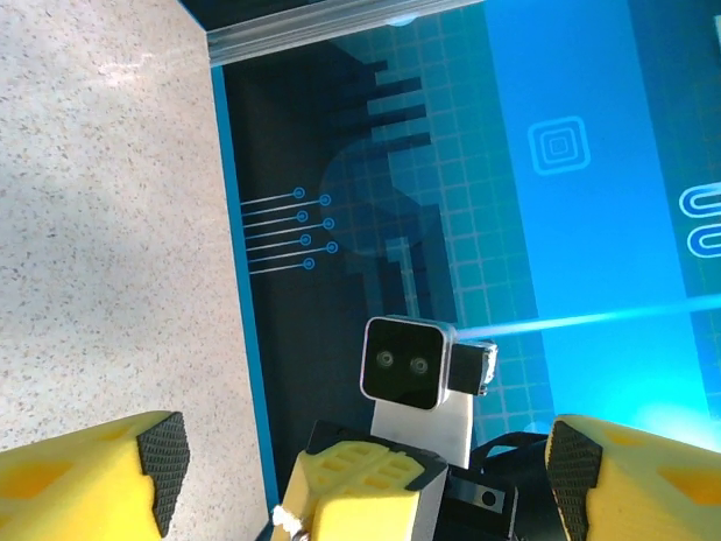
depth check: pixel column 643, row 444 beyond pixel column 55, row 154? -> No
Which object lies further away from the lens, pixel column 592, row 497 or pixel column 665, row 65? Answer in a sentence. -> It would be pixel column 665, row 65.
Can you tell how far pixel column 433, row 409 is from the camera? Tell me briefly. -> 22.8 centimetres from the camera.
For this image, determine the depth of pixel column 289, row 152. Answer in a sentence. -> Pixel column 289, row 152 sits about 70.9 centimetres away.
